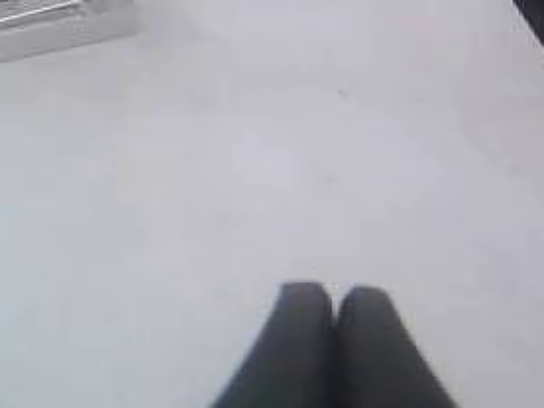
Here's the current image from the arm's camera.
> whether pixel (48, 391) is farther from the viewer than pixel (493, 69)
no
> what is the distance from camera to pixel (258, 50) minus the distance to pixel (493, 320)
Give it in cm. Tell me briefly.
12.9 cm behind.
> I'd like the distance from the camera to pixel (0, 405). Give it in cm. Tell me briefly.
31.4 cm or so.
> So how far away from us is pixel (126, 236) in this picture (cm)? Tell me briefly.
Roughly 38.0 cm from the viewpoint.
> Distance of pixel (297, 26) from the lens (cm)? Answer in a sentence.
It's 52.0 cm away.
